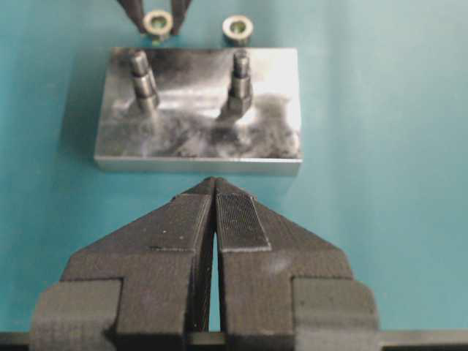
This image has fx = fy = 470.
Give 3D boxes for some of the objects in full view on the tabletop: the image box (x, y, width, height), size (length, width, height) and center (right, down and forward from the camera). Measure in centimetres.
1. metal block with pegs: [94, 48, 208, 126]; [14.6, 10.0, 7.3]; [-2.5, -5.9, 33.2] cm

